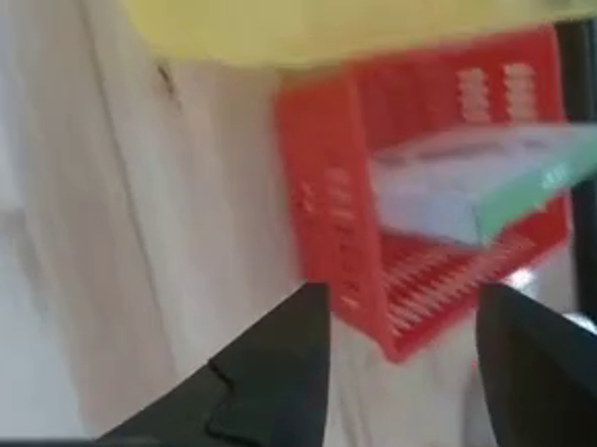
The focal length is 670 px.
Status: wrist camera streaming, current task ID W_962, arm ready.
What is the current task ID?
W_962

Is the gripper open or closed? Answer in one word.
Open

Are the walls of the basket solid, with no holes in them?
No, the basket's walls have slots in them.

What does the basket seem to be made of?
Plastic

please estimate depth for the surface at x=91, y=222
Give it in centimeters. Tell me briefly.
Estimated at 22.2 centimeters.

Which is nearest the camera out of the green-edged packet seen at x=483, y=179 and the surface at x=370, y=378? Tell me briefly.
the green-edged packet seen at x=483, y=179

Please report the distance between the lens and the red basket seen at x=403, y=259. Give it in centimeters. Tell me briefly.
I'd say 31.3 centimeters.

